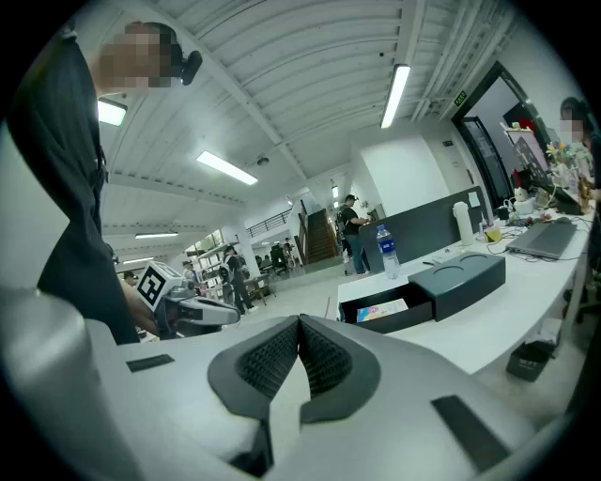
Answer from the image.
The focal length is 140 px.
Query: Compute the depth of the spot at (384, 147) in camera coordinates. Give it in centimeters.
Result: 219.9 cm.
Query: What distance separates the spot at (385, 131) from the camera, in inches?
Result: 84.7 in.
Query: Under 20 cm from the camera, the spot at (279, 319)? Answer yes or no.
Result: Yes.
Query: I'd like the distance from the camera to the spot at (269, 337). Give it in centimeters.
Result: 7.2 cm.
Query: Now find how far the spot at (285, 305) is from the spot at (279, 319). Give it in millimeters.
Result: 3033 mm.
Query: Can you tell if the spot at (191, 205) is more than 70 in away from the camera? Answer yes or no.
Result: Yes.
